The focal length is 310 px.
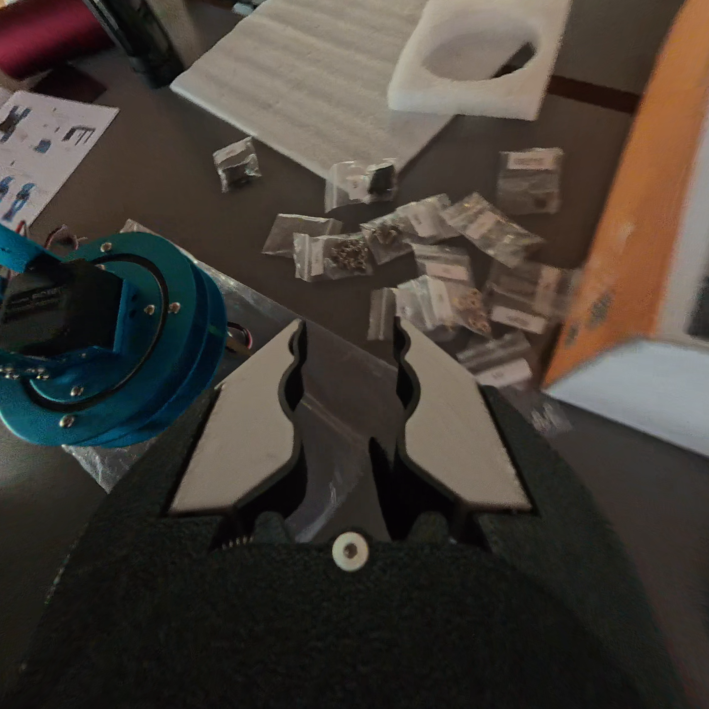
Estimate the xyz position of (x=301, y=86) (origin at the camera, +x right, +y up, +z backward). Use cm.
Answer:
(-5.3, 26.5, -30.6)

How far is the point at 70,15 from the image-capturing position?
1.248 feet

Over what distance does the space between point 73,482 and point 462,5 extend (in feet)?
1.617

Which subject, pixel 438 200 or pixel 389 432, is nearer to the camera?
pixel 389 432

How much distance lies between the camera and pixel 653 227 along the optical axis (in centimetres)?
11.7

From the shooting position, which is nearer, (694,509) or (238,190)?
(694,509)

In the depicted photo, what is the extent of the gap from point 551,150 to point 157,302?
280 millimetres

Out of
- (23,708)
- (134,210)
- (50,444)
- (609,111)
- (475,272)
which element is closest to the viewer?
(23,708)

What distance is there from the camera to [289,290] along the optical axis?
23.6 centimetres

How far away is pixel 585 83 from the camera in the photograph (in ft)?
0.800

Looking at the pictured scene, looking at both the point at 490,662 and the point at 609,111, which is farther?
the point at 609,111

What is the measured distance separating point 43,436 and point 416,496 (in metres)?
0.177

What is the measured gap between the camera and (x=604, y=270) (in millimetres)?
147

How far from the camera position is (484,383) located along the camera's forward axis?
0.586 ft

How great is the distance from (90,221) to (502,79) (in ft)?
1.282

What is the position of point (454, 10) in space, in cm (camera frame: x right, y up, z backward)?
(8.7, 30.0, -27.0)

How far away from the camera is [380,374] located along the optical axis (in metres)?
0.201

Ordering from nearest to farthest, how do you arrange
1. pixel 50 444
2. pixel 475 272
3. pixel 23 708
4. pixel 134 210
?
pixel 23 708 < pixel 50 444 < pixel 475 272 < pixel 134 210

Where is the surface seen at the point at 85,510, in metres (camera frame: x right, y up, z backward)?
(-0.181, -0.106, -0.210)

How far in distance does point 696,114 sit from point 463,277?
11.5 cm

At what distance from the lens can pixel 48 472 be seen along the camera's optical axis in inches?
8.90

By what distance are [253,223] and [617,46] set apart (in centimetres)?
32.8

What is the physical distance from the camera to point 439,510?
67 millimetres
